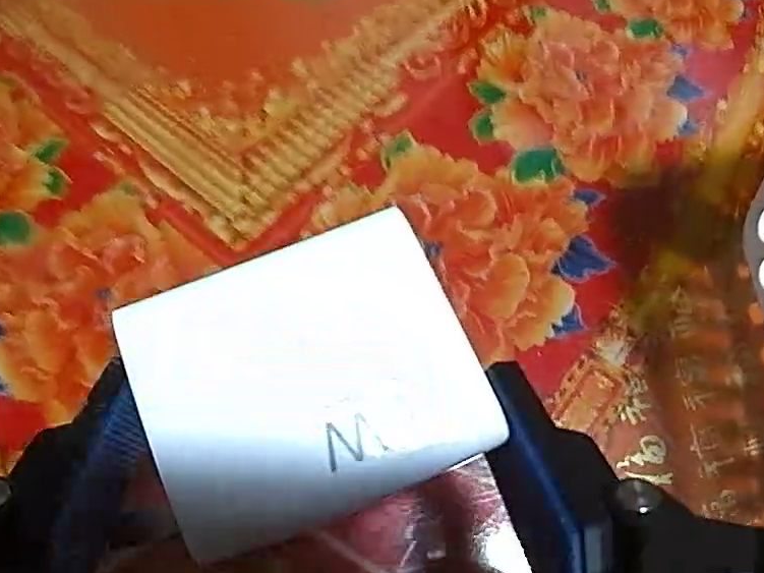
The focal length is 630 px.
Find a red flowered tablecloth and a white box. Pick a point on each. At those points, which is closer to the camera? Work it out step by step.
Red flowered tablecloth: pixel (251, 23), depth ≈ 26.1 cm
White box: pixel (301, 368), depth ≈ 10.1 cm
Depths: 10.1 < 26.1
Closer: white box
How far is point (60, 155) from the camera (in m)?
0.226
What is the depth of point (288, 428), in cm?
9.7
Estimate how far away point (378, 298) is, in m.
0.108
